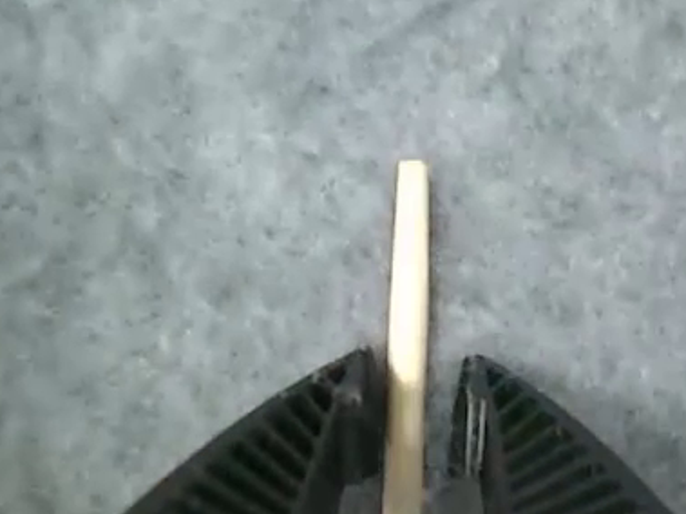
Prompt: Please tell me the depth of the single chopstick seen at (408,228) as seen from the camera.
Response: I'd say 5in.

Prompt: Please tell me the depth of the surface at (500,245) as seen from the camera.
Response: I'd say 5in.

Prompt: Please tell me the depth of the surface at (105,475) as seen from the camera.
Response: I'd say 5in.

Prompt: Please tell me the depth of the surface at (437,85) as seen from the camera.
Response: I'd say 5in.

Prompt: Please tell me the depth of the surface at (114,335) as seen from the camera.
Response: I'd say 5in.

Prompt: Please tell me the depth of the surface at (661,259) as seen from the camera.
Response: I'd say 5in.

